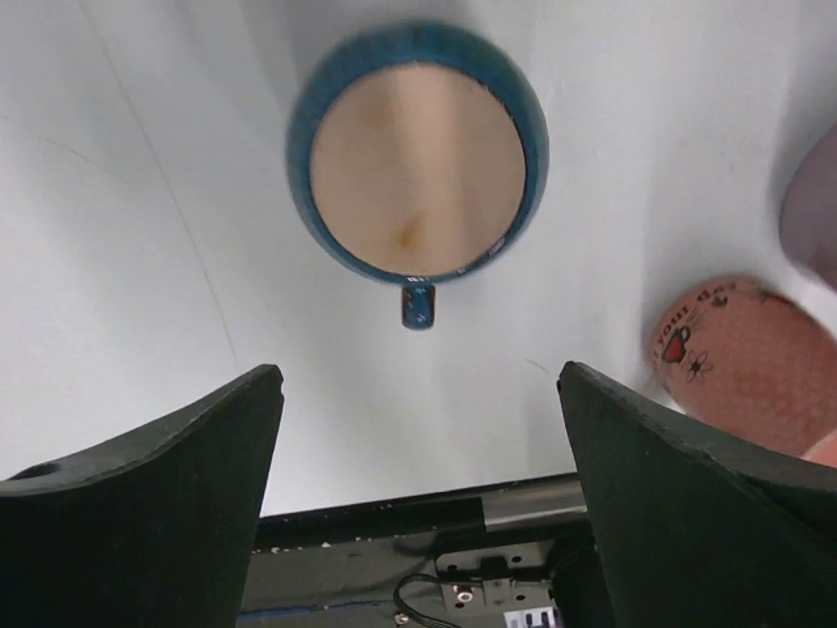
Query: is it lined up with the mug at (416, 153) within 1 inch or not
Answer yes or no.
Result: no
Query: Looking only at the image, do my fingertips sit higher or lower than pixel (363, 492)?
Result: higher
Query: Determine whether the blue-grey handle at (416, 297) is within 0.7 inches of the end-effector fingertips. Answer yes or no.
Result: no
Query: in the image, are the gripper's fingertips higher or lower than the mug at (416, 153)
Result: lower
